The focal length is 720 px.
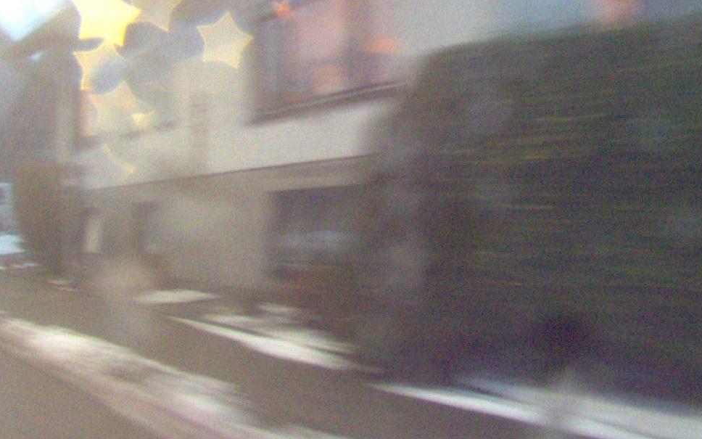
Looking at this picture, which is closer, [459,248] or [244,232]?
[459,248]

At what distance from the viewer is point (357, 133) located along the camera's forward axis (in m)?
7.99

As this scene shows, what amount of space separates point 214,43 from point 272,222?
2907 millimetres

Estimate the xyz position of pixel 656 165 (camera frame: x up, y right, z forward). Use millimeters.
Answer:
(288, 1688, 3812)

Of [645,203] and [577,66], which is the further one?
[577,66]

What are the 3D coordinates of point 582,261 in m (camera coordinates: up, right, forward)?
(-0.24, 1.37, 4.17)

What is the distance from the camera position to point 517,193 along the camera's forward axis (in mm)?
4541

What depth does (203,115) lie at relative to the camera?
10782 mm

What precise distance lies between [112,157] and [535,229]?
10.6 metres

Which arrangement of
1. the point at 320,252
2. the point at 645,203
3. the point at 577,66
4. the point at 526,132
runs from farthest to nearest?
the point at 320,252
the point at 526,132
the point at 577,66
the point at 645,203

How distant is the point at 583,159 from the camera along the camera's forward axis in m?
4.16

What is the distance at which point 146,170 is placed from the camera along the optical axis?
1236 cm

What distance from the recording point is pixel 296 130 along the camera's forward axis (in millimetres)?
8915

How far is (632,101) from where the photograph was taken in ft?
12.8

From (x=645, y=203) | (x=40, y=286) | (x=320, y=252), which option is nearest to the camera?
(x=645, y=203)

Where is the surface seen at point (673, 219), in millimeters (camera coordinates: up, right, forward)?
(-2, 1743, 3739)

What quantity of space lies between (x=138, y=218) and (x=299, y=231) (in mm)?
4367

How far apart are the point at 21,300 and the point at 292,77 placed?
4.49 metres

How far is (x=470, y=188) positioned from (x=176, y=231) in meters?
7.50

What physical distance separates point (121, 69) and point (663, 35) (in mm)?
11175

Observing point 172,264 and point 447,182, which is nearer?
point 447,182

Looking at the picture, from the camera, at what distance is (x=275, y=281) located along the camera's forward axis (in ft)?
30.9

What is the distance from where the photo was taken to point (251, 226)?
9885 mm
